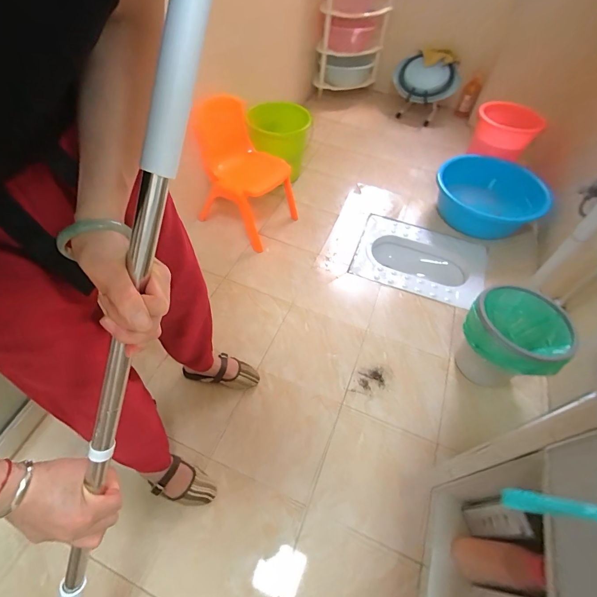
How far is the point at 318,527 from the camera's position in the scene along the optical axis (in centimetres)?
84.0

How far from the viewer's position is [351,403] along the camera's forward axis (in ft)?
3.45

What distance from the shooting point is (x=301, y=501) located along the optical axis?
2.867 feet

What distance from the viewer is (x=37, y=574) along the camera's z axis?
0.74 meters

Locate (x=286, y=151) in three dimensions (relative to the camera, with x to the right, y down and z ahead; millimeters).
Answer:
(-57, -730, 1617)

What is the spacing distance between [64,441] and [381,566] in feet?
3.18

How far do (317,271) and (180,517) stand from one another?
0.96m

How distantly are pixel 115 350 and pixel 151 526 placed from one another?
745 millimetres

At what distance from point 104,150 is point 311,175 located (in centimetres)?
178.4

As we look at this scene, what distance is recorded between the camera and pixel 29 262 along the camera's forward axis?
0.40 metres

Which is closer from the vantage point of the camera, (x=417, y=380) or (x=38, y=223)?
(x=38, y=223)

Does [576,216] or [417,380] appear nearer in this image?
[417,380]

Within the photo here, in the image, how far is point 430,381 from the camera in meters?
1.11

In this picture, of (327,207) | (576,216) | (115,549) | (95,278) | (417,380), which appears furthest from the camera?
(327,207)

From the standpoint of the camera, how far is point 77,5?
1.010 ft

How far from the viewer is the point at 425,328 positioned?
1257mm

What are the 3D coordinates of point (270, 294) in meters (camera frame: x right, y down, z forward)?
(-0.110, -0.014, 1.295)

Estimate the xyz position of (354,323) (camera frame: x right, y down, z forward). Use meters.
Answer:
(0.210, 0.095, 1.224)

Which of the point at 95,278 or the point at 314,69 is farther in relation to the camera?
the point at 314,69

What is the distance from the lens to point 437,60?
200.8 cm

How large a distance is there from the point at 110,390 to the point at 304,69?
7.651ft

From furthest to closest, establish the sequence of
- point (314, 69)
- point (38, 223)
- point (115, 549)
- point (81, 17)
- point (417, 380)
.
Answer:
point (314, 69)
point (417, 380)
point (115, 549)
point (38, 223)
point (81, 17)

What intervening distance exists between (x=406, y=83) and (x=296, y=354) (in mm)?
1930
